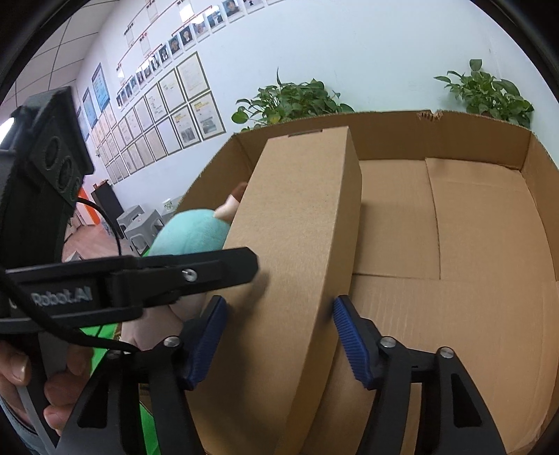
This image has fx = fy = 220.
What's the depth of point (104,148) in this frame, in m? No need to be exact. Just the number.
2.39
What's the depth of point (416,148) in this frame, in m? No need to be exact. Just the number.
0.21
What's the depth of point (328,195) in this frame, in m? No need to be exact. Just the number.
0.13
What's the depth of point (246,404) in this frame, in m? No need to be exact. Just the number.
0.08
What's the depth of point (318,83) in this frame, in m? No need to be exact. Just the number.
0.87
